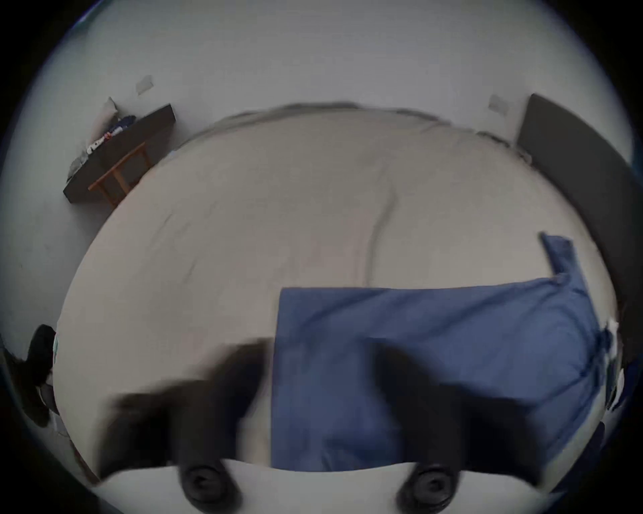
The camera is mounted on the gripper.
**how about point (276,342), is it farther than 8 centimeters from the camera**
yes

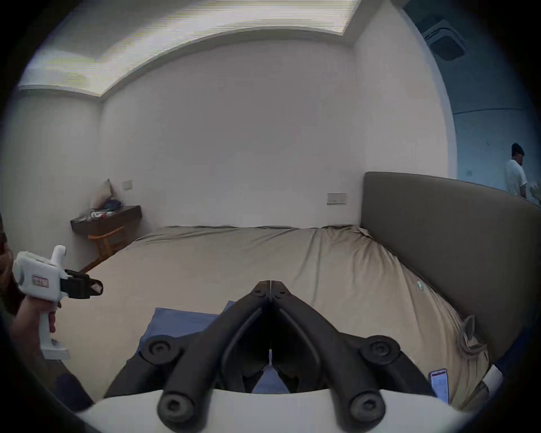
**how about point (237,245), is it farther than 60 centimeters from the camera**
yes

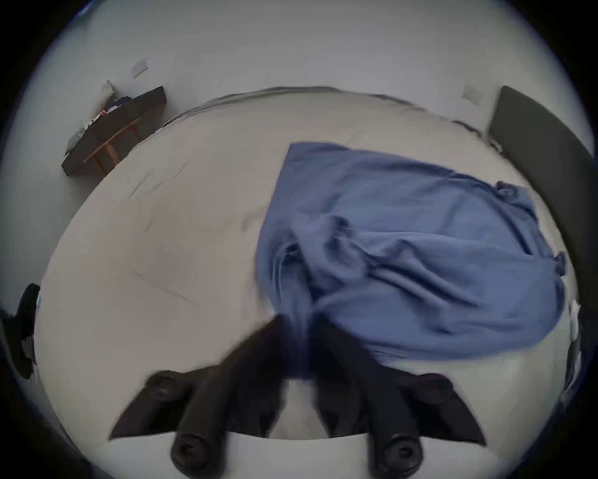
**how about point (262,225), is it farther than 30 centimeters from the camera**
no

